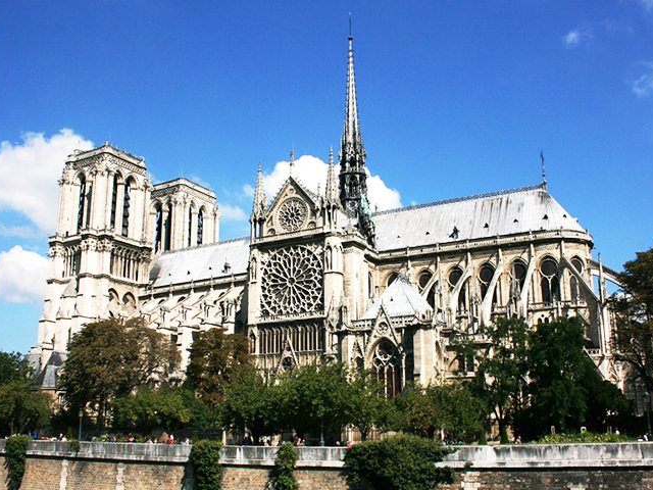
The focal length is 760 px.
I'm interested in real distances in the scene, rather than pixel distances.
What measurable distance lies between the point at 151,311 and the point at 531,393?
4251 centimetres

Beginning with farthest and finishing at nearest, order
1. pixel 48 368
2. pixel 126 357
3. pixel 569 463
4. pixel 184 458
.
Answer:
pixel 48 368 > pixel 126 357 > pixel 184 458 > pixel 569 463

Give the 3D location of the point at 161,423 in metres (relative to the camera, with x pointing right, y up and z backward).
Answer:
(-10.58, -11.44, -49.36)

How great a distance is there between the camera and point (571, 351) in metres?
37.3

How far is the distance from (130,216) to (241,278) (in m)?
17.1

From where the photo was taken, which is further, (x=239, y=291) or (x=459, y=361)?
(x=239, y=291)

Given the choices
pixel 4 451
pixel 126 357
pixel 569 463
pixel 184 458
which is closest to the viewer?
pixel 569 463

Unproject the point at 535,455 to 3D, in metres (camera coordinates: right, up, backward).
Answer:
(7.28, -7.35, -26.41)

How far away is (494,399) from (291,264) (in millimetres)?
24616

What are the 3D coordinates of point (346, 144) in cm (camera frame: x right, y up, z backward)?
(177, 891, -6760)

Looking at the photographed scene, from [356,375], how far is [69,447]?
49.3 ft

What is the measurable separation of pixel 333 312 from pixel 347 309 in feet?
14.9

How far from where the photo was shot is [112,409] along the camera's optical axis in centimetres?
5217

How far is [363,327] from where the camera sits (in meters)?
47.2

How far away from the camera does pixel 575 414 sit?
36195 mm

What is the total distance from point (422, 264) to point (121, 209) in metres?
34.5

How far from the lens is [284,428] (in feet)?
128

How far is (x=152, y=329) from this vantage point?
57.7 meters

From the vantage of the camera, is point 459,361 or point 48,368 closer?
point 459,361

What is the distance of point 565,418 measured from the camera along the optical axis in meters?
37.2

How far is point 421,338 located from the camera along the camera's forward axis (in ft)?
143

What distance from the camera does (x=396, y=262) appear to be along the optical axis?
62.6 m
